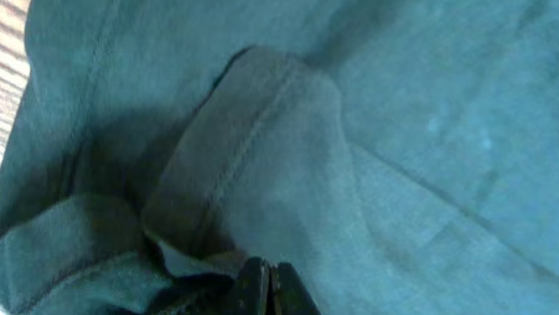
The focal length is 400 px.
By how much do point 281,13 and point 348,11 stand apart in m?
0.024

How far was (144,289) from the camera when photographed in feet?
0.441

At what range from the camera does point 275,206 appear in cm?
15.5

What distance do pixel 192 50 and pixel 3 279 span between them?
0.338 ft

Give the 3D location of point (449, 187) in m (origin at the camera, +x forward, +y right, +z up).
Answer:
(0.167, 0.070, -0.012)

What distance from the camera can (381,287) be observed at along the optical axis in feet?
0.572

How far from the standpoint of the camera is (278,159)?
0.149 m

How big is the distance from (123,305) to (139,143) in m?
0.055

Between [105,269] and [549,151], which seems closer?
[105,269]

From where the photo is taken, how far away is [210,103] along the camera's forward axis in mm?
143

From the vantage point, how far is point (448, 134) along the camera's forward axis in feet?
0.523

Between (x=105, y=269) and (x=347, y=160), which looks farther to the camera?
(x=347, y=160)

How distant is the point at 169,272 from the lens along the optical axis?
5.39 inches

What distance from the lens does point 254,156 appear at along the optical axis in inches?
5.80

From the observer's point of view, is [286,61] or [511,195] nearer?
[286,61]

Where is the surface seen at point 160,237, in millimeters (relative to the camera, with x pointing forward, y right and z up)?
(147, -43, -29)

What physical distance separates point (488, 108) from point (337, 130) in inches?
2.45

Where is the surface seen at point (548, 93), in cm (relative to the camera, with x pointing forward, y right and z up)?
(16.2, 10.9, 2.6)

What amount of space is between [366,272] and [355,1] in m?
0.108

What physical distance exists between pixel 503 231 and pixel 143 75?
16.1cm

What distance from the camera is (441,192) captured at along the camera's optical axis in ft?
0.549
